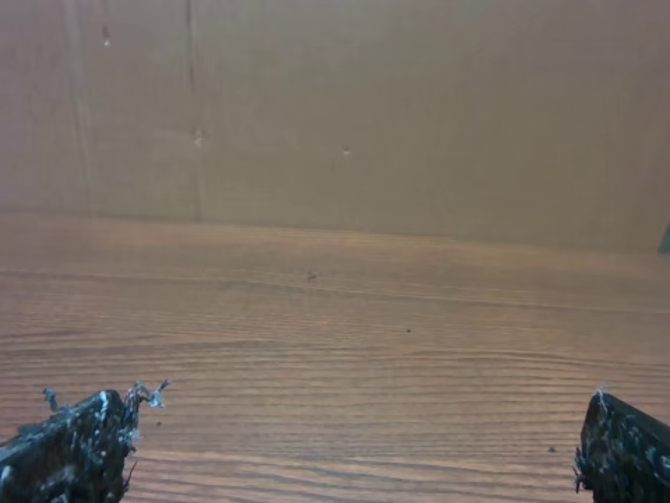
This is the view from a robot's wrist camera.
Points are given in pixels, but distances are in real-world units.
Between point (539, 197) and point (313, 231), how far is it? 31.7 cm
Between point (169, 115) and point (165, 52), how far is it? 7.4 cm
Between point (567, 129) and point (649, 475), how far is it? 59.3 cm
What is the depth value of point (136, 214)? 64.0 cm
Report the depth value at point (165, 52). 55.3 cm
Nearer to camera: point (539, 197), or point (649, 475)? Point (649, 475)
